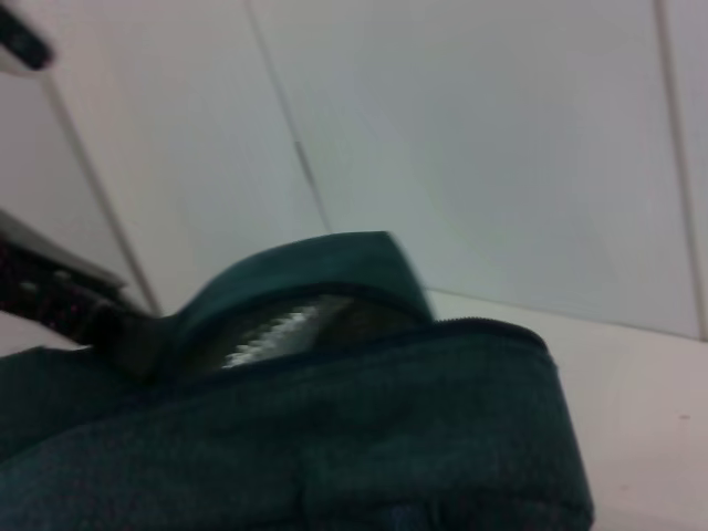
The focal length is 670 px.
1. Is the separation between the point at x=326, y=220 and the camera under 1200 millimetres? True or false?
True
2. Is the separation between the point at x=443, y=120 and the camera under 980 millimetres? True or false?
True
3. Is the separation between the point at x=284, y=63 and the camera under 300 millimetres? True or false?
False
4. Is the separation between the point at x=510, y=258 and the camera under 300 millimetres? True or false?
False
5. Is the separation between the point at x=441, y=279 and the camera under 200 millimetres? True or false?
False
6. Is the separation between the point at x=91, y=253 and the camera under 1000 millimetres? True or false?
False
